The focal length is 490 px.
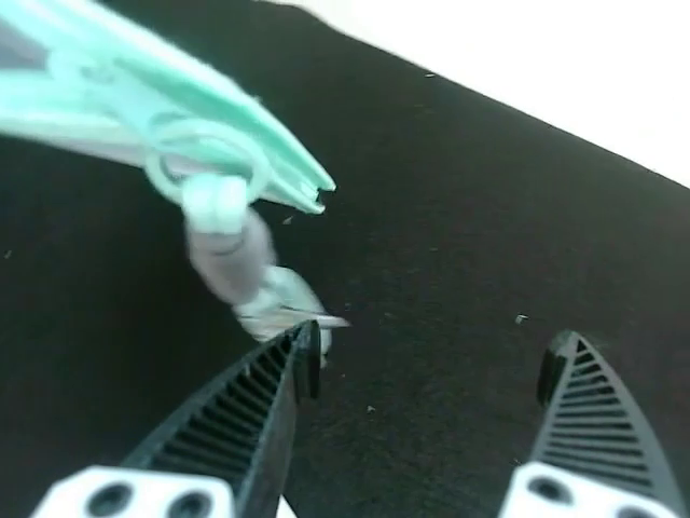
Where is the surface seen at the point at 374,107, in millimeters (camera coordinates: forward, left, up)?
(419, -30, 123)

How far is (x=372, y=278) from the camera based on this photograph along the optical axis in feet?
1.121

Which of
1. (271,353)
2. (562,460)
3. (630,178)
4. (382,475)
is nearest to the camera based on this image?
(562,460)

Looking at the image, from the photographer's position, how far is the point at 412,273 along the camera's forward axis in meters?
0.346

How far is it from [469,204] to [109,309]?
0.880ft

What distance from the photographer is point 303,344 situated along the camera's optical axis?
12.1 cm

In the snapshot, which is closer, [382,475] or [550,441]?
[550,441]

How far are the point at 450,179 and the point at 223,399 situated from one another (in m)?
0.322

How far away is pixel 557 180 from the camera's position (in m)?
0.392

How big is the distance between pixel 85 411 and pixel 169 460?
24.5cm

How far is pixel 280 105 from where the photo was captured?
41.6 centimetres

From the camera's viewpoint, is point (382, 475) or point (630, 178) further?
point (630, 178)

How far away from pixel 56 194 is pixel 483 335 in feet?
1.058

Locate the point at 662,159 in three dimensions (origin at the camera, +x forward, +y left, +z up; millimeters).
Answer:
(399, -262, 75)

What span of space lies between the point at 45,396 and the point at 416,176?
0.293 metres

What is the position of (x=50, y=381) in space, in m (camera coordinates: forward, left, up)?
(0.296, 0.175, -0.078)

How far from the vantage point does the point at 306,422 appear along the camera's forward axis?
0.958 feet

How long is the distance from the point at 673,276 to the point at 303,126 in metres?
0.303

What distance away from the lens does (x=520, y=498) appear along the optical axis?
7.1cm

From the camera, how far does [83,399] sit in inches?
11.51

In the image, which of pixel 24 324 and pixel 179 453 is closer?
pixel 179 453

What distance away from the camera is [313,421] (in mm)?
293

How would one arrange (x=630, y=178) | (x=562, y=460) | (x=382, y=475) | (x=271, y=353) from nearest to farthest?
(x=562, y=460), (x=271, y=353), (x=382, y=475), (x=630, y=178)
